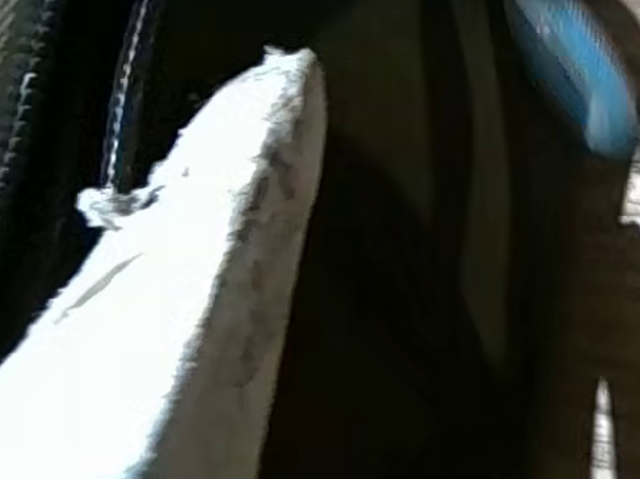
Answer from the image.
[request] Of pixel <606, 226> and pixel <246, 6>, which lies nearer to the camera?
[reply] pixel <246, 6>
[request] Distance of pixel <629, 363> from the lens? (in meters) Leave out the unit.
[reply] 0.252
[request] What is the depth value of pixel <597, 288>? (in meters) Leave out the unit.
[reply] 0.259
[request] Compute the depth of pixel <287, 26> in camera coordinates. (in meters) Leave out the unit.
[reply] 0.126
